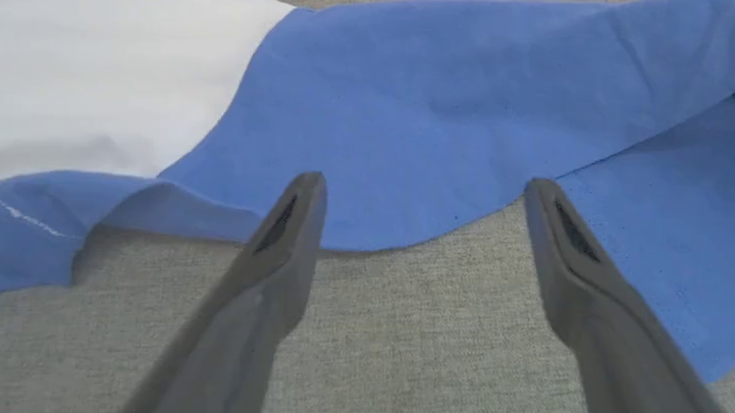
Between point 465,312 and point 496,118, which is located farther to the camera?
point 496,118

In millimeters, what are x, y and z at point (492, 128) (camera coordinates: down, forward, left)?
(-32, 203, -52)

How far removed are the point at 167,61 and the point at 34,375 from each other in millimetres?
129

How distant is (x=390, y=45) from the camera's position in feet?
0.68

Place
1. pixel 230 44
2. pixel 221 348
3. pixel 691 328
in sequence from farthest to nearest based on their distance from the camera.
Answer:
pixel 230 44 > pixel 691 328 > pixel 221 348

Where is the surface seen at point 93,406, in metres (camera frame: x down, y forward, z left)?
(0.064, 0.175, 0.087)

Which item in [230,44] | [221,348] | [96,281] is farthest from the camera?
[230,44]

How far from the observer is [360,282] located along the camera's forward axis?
0.18 metres

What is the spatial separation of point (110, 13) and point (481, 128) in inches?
6.96

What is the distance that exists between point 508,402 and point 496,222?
0.199 ft

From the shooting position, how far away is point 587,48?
0.607 ft

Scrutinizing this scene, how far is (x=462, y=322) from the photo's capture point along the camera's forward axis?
0.575 ft

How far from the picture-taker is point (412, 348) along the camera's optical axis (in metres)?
0.17

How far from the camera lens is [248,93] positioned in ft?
0.71

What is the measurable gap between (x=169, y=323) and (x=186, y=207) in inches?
1.57

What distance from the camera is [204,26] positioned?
22.6cm

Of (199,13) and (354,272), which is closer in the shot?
(354,272)

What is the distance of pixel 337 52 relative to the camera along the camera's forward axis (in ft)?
0.70

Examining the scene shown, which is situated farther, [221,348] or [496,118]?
[496,118]

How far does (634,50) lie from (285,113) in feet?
0.47

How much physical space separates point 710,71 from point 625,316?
0.15m

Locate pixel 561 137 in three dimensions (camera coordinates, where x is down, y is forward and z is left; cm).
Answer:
(-2.8, 19.7, -7.8)

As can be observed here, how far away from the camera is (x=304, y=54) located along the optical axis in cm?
21.6
